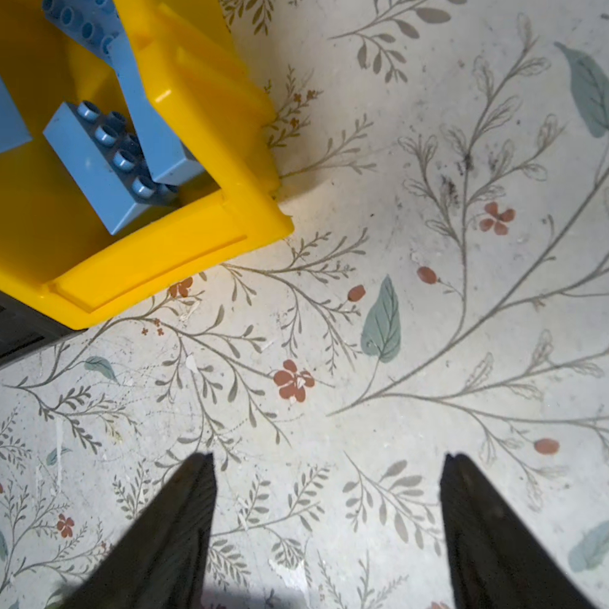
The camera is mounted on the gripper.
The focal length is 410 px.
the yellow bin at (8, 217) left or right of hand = left
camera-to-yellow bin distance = 17.6 centimetres
